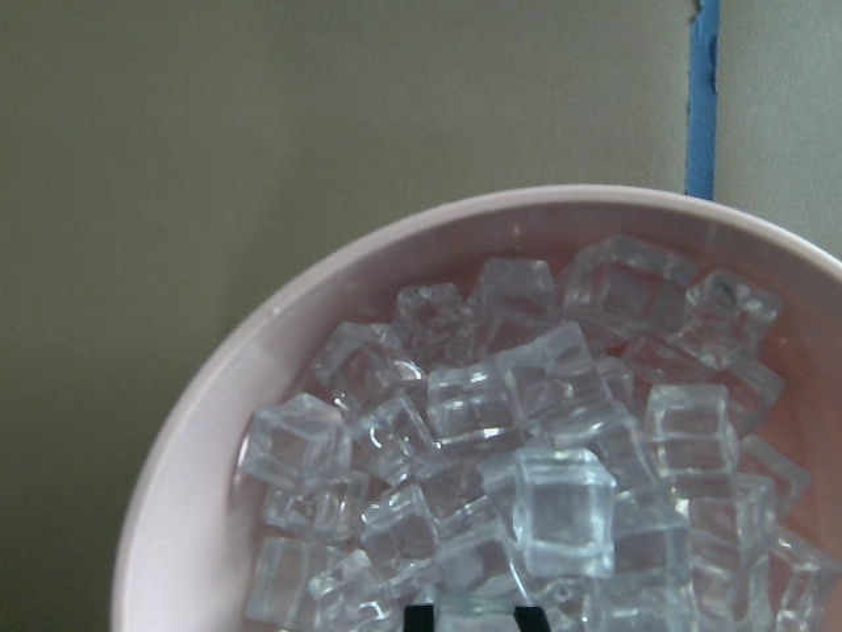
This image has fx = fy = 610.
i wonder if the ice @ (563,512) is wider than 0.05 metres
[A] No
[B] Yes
[A]
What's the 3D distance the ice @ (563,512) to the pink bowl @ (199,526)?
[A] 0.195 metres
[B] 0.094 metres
[B]
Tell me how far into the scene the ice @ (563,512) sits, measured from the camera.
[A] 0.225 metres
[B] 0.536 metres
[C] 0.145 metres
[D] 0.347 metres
[C]
